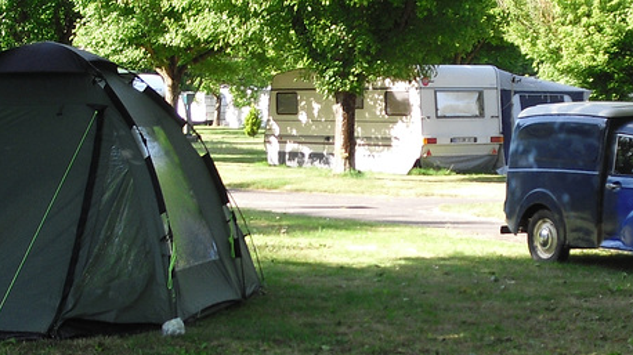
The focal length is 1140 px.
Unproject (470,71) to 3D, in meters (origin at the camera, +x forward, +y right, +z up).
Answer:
(32.16, 4.30, 2.95)

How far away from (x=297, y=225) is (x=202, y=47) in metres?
16.7

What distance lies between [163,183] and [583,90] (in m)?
26.7

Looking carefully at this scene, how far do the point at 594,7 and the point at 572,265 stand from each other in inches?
980

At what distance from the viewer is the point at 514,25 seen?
40110mm

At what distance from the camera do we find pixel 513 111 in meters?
32.9

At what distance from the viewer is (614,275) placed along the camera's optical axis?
12766 millimetres

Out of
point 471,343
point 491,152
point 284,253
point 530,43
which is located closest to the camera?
point 471,343

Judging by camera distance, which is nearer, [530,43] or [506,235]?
[506,235]

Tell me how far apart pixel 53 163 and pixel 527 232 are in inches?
274

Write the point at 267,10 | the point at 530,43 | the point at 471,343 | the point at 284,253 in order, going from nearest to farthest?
the point at 471,343, the point at 284,253, the point at 267,10, the point at 530,43

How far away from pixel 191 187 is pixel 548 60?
3053cm

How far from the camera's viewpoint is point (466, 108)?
32.3 metres

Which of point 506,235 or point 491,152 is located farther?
point 491,152

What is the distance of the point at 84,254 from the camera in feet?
30.4

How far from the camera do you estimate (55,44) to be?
32.9 feet

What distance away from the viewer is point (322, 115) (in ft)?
114

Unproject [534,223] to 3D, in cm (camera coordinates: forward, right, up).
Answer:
(1421, 271, -57)

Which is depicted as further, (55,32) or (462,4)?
(55,32)

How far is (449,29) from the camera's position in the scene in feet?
90.1

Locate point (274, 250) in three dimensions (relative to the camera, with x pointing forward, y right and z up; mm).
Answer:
(14859, -547, -954)

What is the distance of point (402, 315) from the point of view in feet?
33.9

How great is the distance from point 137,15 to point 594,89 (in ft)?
51.1
